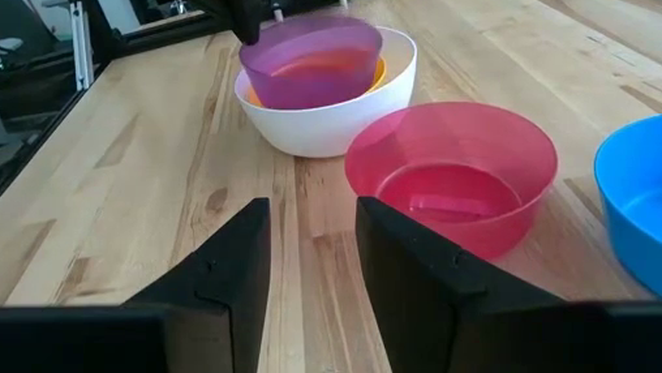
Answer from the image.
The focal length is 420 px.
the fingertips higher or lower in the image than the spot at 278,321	Higher.
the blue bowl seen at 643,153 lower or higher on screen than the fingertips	Higher.
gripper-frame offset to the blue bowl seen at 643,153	Right by 19cm; down by 3cm; forward by 12cm.
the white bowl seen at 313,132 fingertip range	22cm.
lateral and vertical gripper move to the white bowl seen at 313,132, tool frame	Right by 2cm; down by 5cm.
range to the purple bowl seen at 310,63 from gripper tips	30cm.
